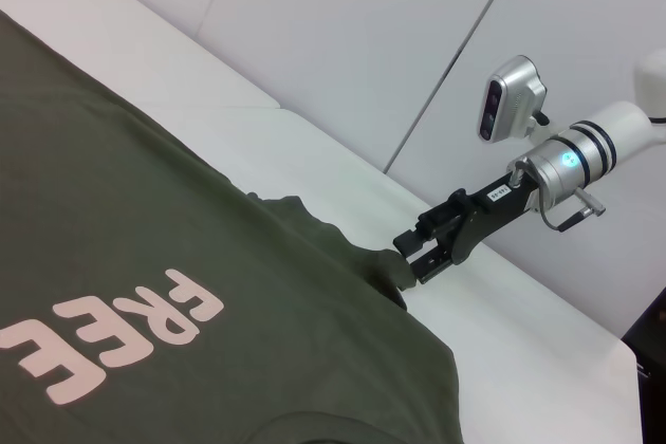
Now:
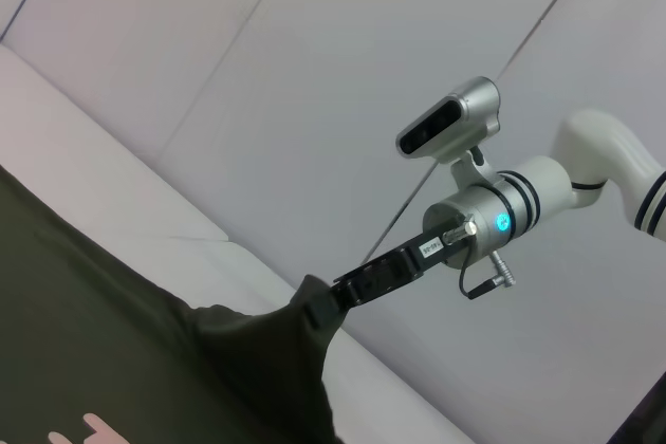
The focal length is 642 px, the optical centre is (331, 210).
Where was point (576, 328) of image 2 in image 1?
[644, 163]
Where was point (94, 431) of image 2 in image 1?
[177, 284]
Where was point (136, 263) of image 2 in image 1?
[194, 134]
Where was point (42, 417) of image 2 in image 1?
[129, 272]
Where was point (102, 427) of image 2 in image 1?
[184, 280]
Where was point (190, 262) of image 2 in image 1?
[245, 130]
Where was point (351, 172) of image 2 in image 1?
[399, 23]
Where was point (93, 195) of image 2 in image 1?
[142, 70]
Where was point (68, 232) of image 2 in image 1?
[123, 106]
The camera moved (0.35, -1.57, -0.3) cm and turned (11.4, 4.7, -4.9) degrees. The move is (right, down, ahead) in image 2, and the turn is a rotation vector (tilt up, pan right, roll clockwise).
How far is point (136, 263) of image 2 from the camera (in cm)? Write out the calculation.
In image 1: (194, 134)
Lens distortion: small
With the camera's turn undone = (194, 134) rotated by (-11.4, -4.7, 4.9) degrees = (140, 248)
Shift in y = 248 − 263 = -15 px
Pixels from centre = 248 − 210 = 38 px
Depth = (focal length × move down − pixels from centre × move ahead) ÷ shift = (642 × (-1.57) − 38 × (-0.3)) ÷ (-15) = (-1007.94 − (-11.4)) ÷ (-15) = -996.54 ÷ (-15) = 66.4 cm
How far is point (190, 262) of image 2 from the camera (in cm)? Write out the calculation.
In image 1: (245, 130)
Lens distortion: small
With the camera's turn undone = (245, 130) rotated by (-11.4, -4.7, 4.9) degrees = (193, 249)
Shift in y = 249 − 262 = -13 px
Pixels from centre = 249 − 210 = 39 px
Depth = (focal length × move down − pixels from centre × move ahead) ÷ shift = (642 × (-1.57) − 39 × (-0.3)) ÷ (-13) = (-1007.94 − (-11.7)) ÷ (-13) = -996.24 ÷ (-13) = 76.6 cm
